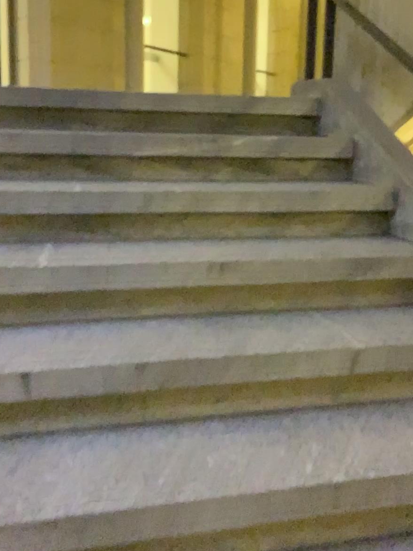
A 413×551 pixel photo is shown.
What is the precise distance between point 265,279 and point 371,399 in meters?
0.41

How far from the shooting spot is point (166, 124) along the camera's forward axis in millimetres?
2843

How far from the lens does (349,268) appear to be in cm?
204

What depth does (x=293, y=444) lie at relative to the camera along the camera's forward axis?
1566 mm

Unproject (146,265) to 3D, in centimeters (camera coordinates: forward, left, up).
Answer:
(191, 15, 3)

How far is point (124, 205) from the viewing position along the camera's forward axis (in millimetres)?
2186

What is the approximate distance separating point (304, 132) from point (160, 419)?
1604 mm

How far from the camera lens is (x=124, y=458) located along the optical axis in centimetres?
149

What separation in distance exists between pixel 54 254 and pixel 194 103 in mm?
1443

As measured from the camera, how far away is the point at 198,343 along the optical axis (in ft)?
5.89

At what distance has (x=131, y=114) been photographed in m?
2.90

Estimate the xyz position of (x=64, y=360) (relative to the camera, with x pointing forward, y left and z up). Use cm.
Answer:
(167, 31, -18)

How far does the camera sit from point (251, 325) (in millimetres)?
1889

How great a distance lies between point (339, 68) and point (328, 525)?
91.7 inches

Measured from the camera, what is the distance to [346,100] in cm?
309

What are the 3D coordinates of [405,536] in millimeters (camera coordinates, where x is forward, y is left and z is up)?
(1511, -398, -520)
